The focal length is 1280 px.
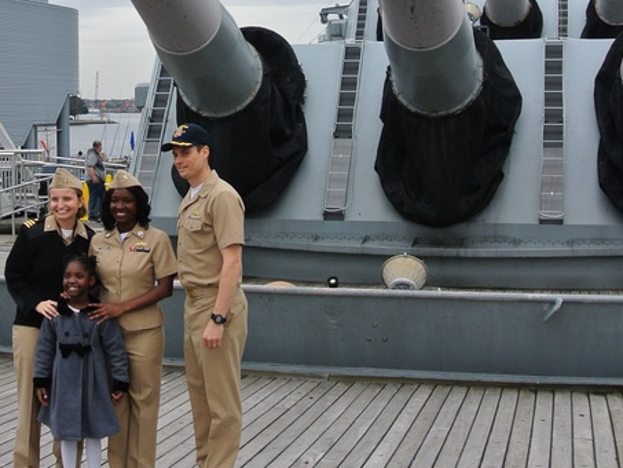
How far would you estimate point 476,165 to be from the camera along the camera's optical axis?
7069 mm

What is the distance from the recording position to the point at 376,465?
4529mm

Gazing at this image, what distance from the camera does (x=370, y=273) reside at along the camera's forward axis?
24.1ft

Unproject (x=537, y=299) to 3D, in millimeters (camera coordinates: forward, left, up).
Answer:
(5694, -973, -282)

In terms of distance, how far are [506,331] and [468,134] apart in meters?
1.49

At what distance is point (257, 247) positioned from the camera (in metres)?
7.50

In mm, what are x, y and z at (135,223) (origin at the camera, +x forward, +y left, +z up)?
(4046, 560, 32)

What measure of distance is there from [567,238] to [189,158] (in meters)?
3.59

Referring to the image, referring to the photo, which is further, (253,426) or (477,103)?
(477,103)

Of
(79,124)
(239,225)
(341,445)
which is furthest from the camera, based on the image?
(79,124)

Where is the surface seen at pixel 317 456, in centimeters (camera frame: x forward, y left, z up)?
(466, -2, -80)

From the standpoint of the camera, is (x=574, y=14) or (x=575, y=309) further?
(x=574, y=14)

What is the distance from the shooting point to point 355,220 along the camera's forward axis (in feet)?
24.0

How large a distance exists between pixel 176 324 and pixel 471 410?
156 cm

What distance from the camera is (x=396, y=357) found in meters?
5.99

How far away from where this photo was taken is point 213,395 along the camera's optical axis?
395 centimetres

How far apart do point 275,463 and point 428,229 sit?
2925 mm

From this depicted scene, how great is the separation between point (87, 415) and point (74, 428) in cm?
6

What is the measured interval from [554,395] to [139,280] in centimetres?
241

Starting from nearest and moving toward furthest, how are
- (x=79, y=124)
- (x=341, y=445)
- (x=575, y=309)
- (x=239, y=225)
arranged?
(x=239, y=225)
(x=341, y=445)
(x=575, y=309)
(x=79, y=124)

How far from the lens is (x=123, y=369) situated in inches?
157

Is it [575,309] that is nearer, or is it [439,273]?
[575,309]

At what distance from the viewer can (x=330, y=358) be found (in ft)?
20.0
